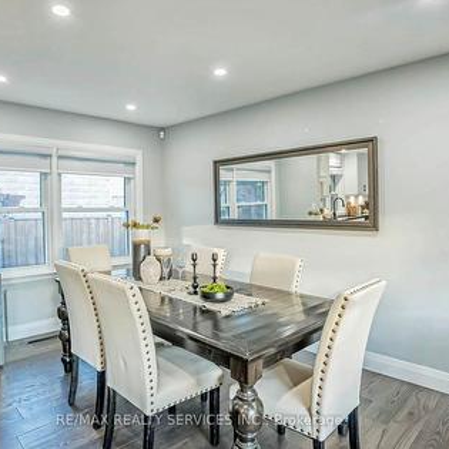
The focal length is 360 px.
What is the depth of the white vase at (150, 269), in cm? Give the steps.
Opposite edges: (150, 255), (150, 284)
True span ~ 23.2 cm
Apparent span = 284 - 255 = 29 px
Depth = focal length * true span / apparent span = 360 * 23.2 / 29 = 288.0 cm
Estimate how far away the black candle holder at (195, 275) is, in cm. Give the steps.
Opposite edges: (195, 251), (194, 294)
True span ~ 32.2 cm
Apparent span = sqrt((195 - 194)**2 + (294 - 251)**2) = 43 px
Depth = focal length * true span / apparent span = 360 * 32.2 / 43 = 269.6 cm
